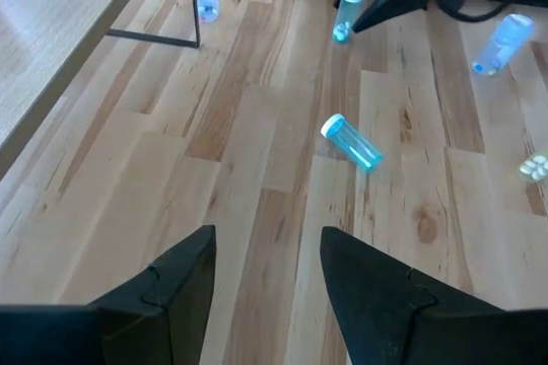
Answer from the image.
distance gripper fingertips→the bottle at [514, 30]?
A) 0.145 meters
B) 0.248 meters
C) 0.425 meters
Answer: C
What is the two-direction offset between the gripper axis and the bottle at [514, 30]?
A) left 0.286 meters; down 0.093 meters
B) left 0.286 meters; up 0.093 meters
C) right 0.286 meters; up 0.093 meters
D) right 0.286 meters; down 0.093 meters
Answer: C
